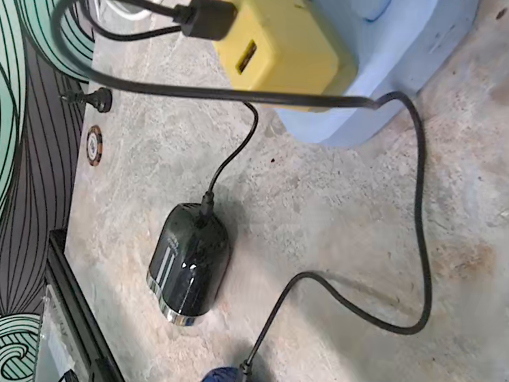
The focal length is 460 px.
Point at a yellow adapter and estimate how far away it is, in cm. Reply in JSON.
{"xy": [280, 52], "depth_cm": 15.8}
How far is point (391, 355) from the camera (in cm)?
19.8
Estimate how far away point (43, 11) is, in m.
0.487
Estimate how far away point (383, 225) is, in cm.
20.1
